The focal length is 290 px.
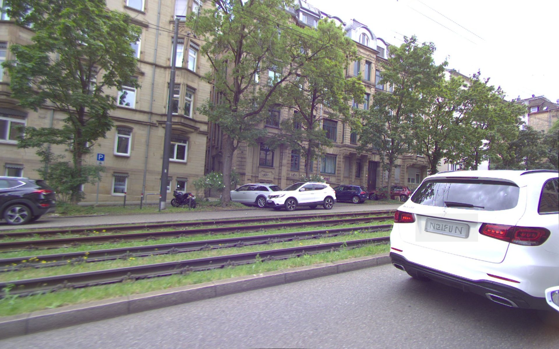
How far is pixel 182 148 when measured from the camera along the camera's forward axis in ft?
90.3

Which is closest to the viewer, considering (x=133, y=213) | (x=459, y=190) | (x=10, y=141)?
(x=459, y=190)

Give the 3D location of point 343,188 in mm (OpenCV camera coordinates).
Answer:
(5084, 969, 23533)

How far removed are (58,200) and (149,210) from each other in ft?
14.2

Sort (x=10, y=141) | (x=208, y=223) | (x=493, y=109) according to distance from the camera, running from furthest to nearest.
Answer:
(x=493, y=109)
(x=10, y=141)
(x=208, y=223)

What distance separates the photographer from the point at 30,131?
14.5m

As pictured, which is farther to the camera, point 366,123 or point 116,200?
point 366,123

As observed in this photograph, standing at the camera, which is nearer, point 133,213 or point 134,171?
point 133,213

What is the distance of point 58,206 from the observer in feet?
34.7

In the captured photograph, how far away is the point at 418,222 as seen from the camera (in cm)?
272

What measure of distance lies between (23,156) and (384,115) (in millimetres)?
25637

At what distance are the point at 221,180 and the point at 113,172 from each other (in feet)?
27.3

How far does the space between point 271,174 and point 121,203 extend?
1214 centimetres

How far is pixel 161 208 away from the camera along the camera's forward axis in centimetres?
1546

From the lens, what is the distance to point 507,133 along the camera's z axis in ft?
96.1

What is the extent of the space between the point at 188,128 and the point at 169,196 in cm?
516

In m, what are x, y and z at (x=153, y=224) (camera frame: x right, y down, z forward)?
(-3.85, 1.39, 8.59)

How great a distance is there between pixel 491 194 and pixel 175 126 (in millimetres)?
21351

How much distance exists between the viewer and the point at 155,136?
20996mm

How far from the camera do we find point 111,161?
19.6 meters

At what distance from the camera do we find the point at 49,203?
10567 millimetres

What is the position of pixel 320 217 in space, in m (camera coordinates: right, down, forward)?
(1.52, 1.52, 11.12)

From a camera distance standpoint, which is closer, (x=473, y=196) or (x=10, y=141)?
(x=473, y=196)
